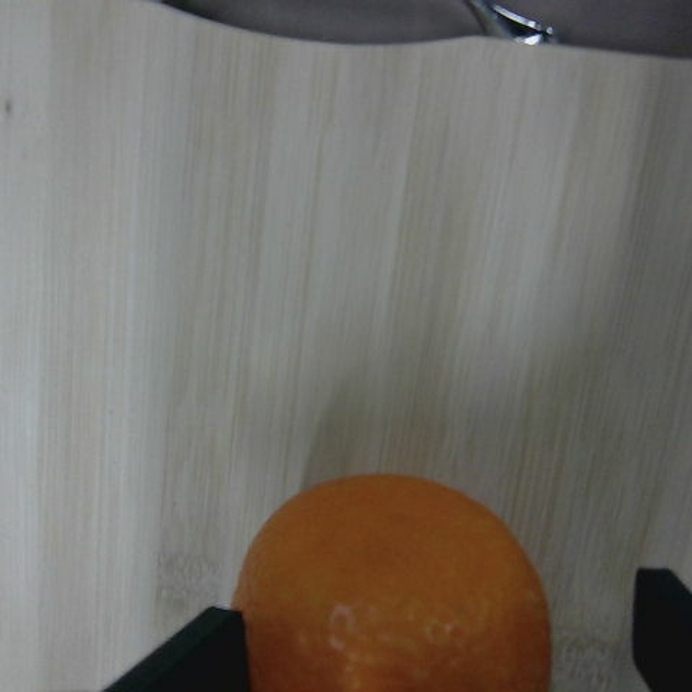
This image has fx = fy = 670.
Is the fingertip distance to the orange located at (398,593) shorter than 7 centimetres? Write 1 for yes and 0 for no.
1

